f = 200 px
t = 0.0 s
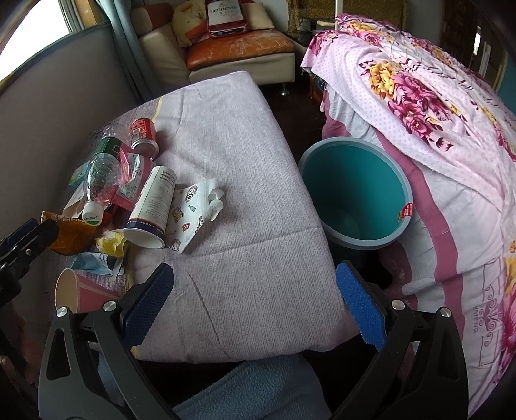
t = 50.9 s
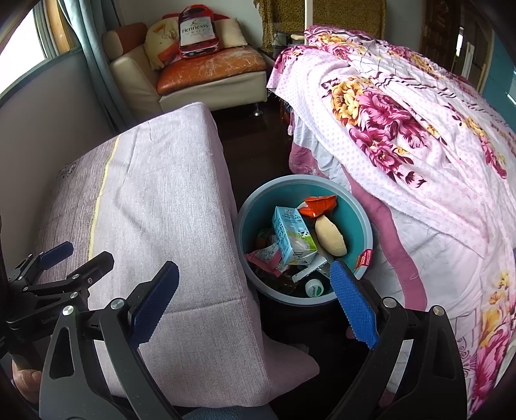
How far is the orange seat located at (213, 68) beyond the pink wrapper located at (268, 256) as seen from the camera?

55.6 centimeters

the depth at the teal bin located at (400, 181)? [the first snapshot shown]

31.8 centimeters

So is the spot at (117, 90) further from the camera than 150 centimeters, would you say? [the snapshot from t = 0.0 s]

no

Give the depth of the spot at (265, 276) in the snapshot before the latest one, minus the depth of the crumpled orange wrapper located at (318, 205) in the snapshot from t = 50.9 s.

-14.8 centimeters

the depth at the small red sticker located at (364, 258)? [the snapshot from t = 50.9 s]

27.4 centimeters

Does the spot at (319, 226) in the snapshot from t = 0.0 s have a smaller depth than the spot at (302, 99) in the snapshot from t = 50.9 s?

yes

